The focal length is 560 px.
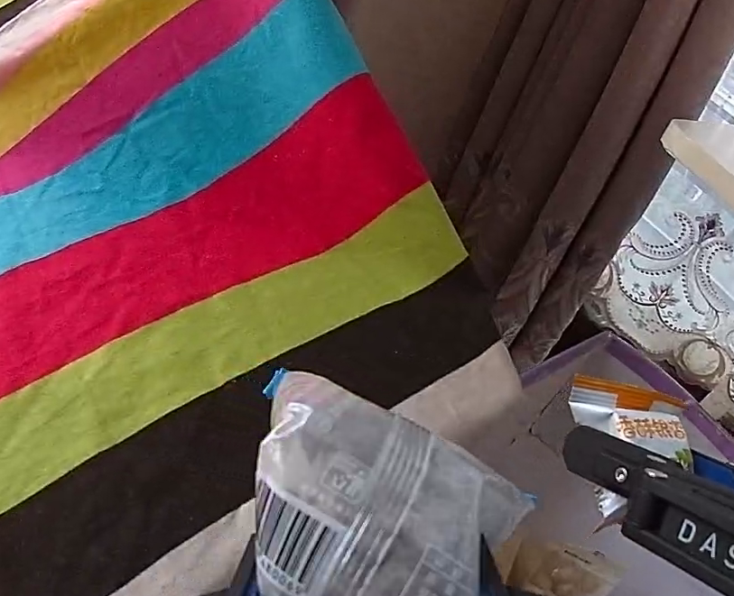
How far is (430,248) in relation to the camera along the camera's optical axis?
27.8 cm

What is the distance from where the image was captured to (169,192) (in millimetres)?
276

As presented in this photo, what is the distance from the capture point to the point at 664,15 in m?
0.533

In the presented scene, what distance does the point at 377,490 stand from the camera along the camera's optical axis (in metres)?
0.097

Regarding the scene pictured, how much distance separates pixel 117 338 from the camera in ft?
0.681

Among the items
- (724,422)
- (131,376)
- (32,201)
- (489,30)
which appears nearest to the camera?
(131,376)

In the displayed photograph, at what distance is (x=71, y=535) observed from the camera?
147 mm

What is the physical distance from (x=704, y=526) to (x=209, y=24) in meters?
0.328

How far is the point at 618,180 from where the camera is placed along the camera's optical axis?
0.699 meters

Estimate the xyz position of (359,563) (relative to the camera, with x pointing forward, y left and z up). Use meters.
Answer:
(0.089, 0.001, -0.046)

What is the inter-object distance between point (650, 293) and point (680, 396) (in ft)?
2.624

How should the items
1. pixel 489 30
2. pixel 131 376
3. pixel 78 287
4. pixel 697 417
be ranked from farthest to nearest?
1. pixel 489 30
2. pixel 697 417
3. pixel 78 287
4. pixel 131 376

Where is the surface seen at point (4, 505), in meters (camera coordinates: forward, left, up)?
(0.146, 0.121, -0.062)

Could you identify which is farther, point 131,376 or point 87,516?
point 131,376

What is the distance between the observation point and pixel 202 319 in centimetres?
22.6

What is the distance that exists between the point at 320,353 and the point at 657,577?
0.319 metres

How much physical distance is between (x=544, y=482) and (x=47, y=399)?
1.099ft

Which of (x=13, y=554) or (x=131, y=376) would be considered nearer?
(x=13, y=554)

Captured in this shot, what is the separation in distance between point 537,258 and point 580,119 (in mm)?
212

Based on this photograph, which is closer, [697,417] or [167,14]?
[167,14]

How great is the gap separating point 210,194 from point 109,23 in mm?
138

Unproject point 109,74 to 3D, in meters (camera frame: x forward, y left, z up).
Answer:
(0.286, 0.148, 0.139)

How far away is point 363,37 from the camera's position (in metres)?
0.602
